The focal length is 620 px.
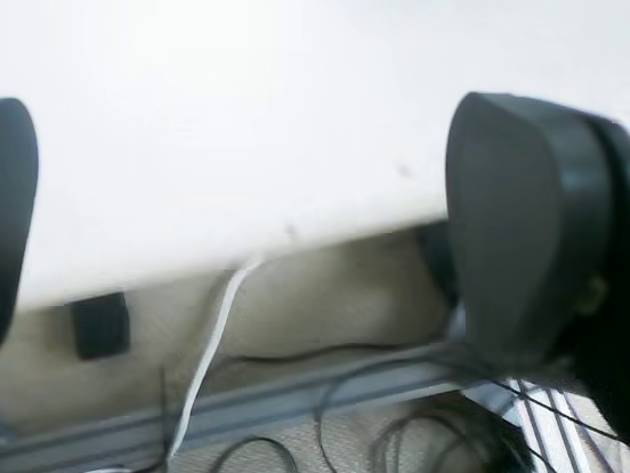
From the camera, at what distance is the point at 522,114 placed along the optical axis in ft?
0.264

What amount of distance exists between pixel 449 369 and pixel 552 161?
798 millimetres

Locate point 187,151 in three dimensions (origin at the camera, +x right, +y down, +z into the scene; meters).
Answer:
(-0.038, -0.026, 0.182)

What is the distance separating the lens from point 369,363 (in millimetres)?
857

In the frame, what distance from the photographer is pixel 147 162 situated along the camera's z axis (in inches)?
7.21

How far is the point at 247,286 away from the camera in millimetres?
893

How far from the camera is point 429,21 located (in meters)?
0.184

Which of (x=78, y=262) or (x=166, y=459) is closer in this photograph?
(x=78, y=262)

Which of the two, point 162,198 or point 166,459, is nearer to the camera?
point 162,198

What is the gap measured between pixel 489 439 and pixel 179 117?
75.3cm

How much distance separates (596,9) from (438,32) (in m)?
0.047

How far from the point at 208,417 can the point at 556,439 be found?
44.1 centimetres

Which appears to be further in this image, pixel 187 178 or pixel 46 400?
pixel 46 400

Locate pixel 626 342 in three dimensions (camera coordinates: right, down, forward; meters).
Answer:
(0.036, 0.012, 0.078)

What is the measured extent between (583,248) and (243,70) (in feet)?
0.434

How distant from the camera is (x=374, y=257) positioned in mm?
879

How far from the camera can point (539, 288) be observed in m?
0.079

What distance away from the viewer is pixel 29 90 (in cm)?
19.1

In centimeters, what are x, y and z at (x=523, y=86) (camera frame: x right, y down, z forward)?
(5.9, -4.4, 18.1)

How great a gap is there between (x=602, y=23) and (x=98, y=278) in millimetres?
165

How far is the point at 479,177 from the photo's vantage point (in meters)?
0.090
